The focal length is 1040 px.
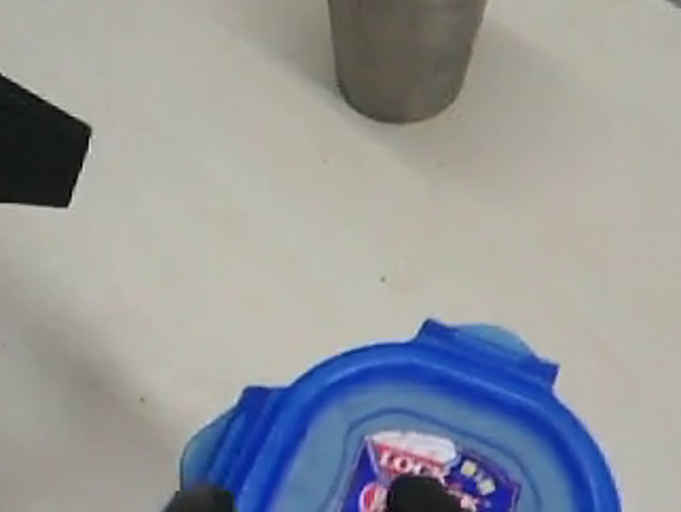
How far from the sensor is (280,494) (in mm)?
226

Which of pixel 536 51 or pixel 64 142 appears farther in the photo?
pixel 536 51

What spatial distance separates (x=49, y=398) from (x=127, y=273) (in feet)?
0.215

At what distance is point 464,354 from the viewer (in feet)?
0.799

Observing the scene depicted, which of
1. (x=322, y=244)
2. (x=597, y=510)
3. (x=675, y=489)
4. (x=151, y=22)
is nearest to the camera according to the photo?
(x=597, y=510)

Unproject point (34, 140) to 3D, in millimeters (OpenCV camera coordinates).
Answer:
(-70, -26, 237)

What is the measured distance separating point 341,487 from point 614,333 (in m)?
0.241

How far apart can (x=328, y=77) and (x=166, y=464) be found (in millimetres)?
207

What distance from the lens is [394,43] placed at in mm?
442

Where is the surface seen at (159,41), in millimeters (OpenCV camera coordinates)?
(-91, -107, 524)

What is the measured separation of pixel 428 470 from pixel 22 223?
0.973 feet

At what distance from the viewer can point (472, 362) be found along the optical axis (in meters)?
0.242

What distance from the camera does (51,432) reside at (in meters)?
0.417

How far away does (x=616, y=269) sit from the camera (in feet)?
1.491

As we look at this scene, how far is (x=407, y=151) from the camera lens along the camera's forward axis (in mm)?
487

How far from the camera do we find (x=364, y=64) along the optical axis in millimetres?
463

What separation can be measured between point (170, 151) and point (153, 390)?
0.122 metres

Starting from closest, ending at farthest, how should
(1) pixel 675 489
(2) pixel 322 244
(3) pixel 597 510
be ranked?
1. (3) pixel 597 510
2. (1) pixel 675 489
3. (2) pixel 322 244

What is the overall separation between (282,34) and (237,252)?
0.415 feet

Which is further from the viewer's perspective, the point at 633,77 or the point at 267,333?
the point at 633,77

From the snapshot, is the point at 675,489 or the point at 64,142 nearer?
the point at 64,142

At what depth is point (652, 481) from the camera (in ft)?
1.336

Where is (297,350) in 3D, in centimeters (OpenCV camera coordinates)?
(-1.8, 4.0, 43.6)
